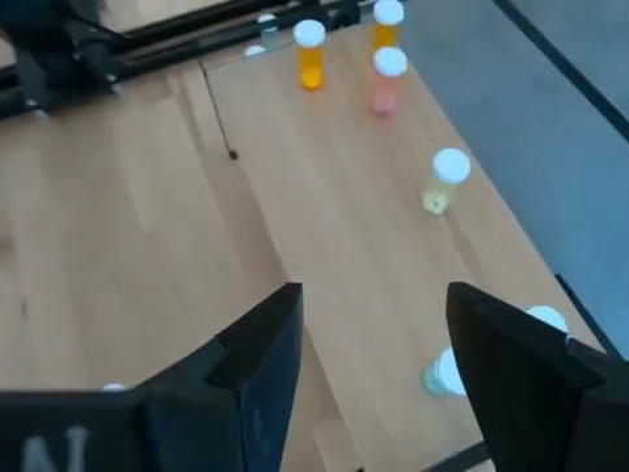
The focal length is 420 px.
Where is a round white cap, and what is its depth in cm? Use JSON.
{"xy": [452, 163], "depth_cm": 30.0}
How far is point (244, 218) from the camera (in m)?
0.52
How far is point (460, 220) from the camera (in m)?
0.35
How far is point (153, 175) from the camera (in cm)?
54.0
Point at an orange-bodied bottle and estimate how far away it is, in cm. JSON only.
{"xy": [384, 30], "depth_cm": 38.1}
